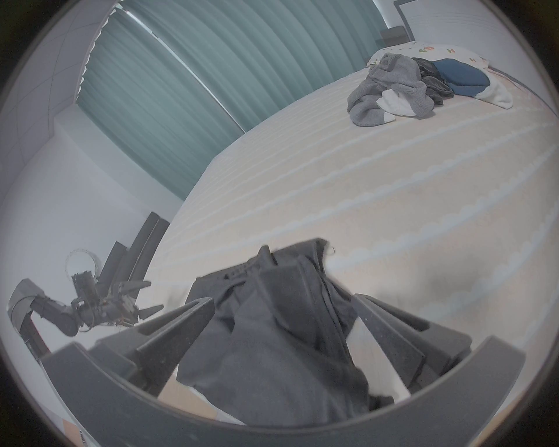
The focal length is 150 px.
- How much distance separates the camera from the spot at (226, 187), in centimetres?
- 53.3 centimetres.
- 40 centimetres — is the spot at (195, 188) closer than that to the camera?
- No.
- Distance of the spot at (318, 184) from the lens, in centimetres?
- 25.6 centimetres.
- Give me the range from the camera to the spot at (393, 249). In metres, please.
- 0.134 metres.
